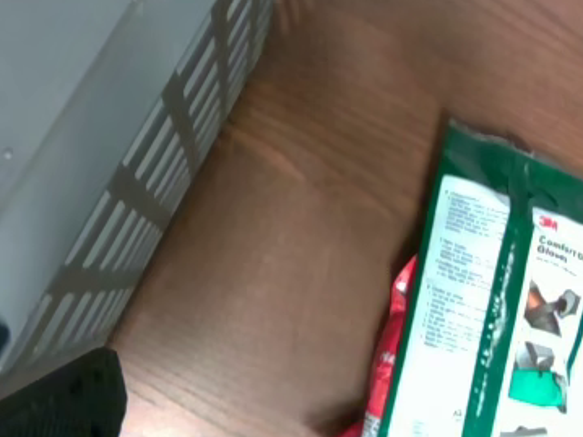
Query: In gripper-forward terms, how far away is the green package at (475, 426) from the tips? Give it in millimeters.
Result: Looks like 163mm.
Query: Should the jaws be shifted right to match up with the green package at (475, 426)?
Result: yes
